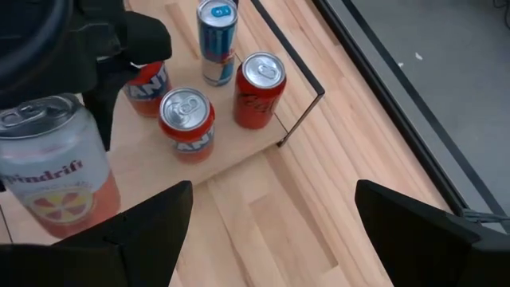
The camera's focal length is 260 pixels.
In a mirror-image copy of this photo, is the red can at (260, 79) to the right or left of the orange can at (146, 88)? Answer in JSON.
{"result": "left"}
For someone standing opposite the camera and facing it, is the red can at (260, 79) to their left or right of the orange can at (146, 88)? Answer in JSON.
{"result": "left"}
